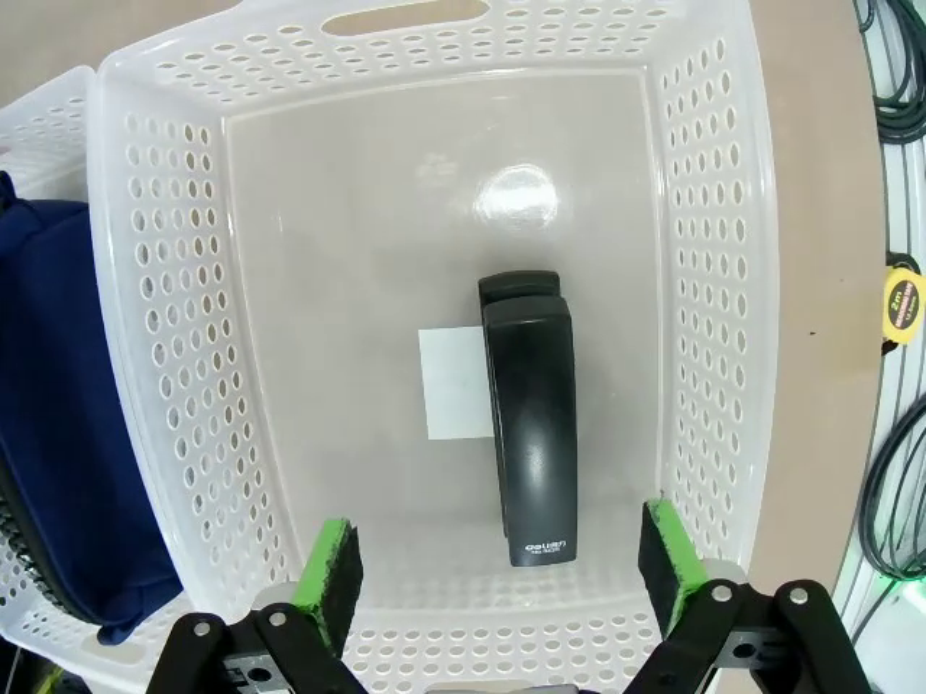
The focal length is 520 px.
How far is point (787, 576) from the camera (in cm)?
26.4
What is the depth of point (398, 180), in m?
0.213
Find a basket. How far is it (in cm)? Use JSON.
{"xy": [709, 289], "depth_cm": 18.2}
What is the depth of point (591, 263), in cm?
22.1
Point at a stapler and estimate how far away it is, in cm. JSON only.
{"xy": [528, 435], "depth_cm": 18.4}
